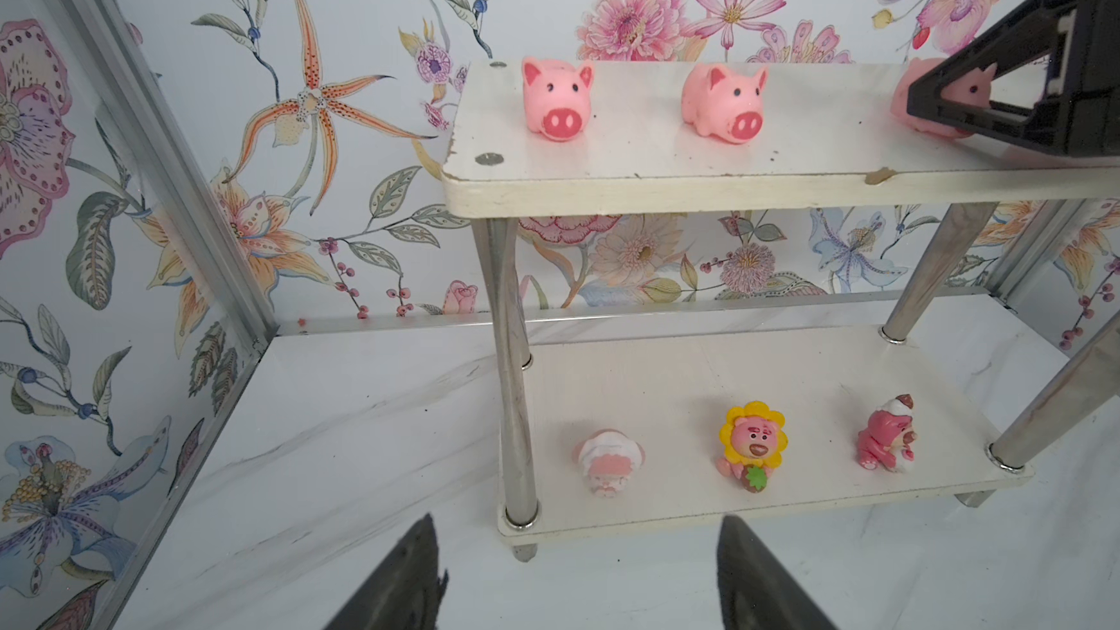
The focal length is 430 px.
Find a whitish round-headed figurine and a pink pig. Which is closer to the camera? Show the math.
Whitish round-headed figurine: pixel (609, 456), depth ~ 33.9 cm
Pink pig: pixel (557, 86), depth ~ 18.8 cm
Depths: 18.8 < 33.9
Answer: pink pig
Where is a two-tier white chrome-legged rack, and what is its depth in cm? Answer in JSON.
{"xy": [832, 153], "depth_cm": 20.0}
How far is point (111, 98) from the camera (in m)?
0.412
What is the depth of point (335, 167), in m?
0.516
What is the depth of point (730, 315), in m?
0.675
